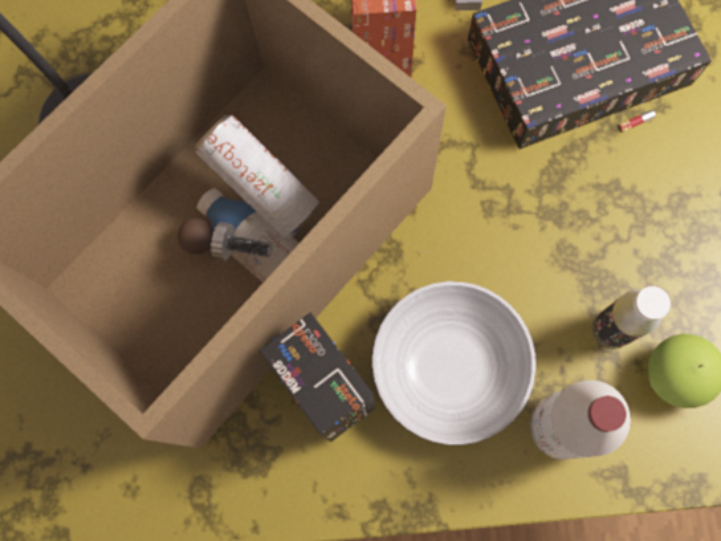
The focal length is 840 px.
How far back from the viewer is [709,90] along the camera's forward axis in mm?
972

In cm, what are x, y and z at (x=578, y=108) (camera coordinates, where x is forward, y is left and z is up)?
(90.5, -23.8, 17.7)

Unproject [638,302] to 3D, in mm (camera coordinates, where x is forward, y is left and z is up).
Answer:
(769, -257, -30)

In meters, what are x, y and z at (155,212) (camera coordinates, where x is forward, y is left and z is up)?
(0.948, 0.231, 0.065)

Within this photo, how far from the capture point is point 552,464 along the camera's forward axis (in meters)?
0.87

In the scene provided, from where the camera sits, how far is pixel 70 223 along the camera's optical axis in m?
0.87

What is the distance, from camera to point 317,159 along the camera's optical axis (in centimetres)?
95.9

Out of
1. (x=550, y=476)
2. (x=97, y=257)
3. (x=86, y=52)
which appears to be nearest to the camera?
(x=550, y=476)

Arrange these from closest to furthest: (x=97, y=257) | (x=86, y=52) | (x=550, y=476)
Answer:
(x=550, y=476)
(x=97, y=257)
(x=86, y=52)

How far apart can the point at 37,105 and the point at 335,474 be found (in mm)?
548

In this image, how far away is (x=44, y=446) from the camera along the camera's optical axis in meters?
0.89

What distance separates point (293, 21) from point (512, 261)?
0.35 meters

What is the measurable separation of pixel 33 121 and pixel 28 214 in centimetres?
22.9

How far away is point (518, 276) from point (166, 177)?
0.41 m

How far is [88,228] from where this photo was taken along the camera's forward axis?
0.91 m

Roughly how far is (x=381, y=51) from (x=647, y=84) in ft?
0.97

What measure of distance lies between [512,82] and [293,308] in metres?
0.36

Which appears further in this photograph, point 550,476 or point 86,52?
point 86,52

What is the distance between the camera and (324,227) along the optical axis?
712 mm

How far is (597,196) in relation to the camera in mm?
943

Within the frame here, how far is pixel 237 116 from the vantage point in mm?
974
